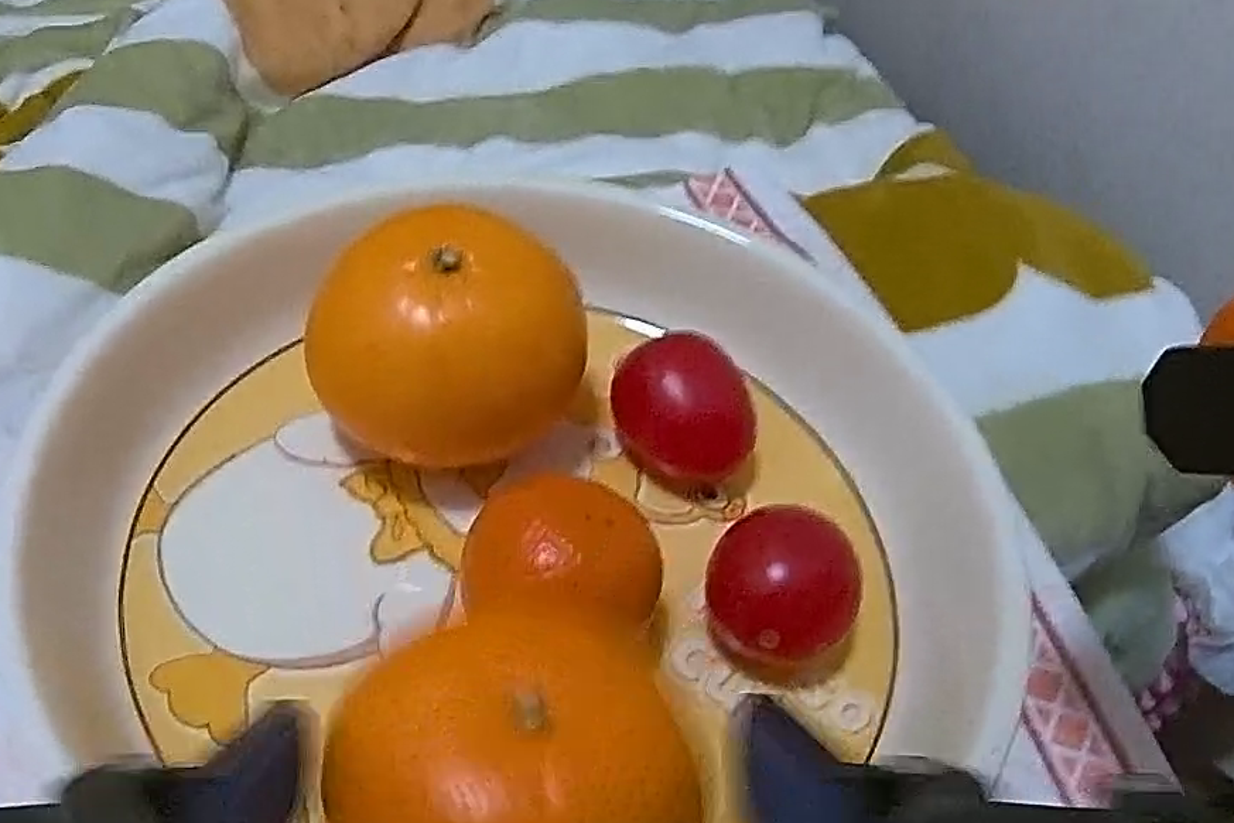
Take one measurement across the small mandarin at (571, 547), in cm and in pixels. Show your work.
True size ~ 3.6 cm
Edge pixels: (469, 534), (662, 560)
Size in the image = sqrt((662 - 469)**2 + (560 - 534)**2) = 195 px
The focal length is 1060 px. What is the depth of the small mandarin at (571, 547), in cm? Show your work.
Depth = focal length * true size / size in the image = 1060 * 3.6 / 195 = 19.6 cm
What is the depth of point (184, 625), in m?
0.204
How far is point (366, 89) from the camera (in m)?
0.699
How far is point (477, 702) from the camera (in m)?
0.144
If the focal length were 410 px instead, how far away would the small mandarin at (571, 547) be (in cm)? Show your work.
Depth = focal length * true size / size in the image = 410 * 3.6 / 195 = 7.6 cm
